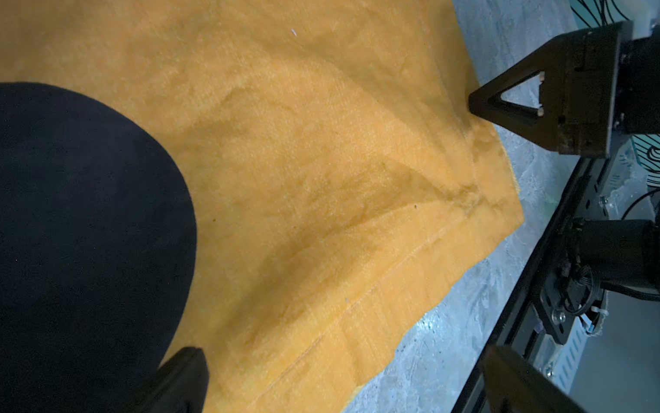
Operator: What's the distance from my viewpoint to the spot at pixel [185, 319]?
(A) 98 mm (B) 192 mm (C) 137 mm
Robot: (C)
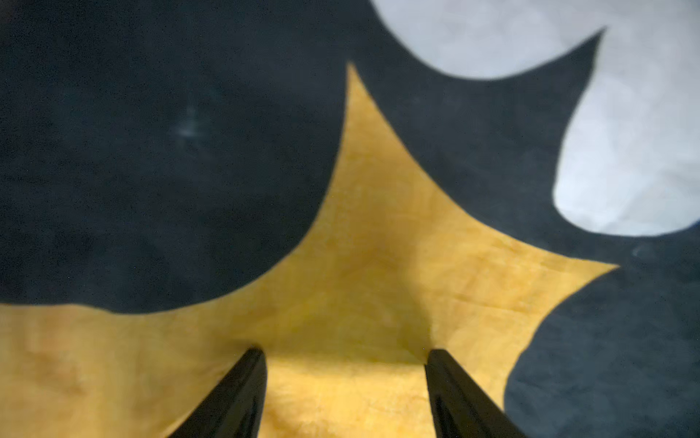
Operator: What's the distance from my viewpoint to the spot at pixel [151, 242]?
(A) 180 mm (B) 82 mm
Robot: (B)
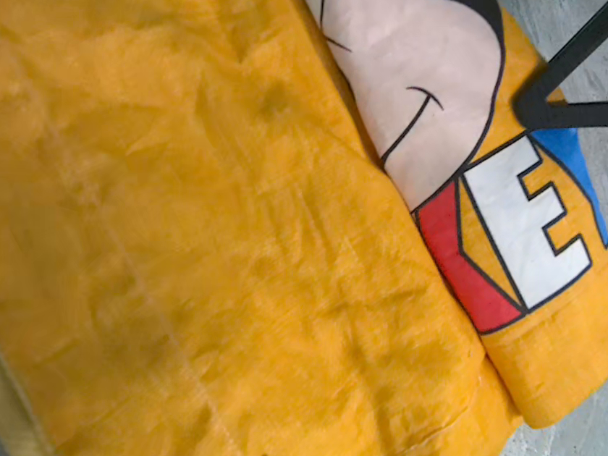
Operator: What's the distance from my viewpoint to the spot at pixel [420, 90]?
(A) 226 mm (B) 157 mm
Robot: (A)
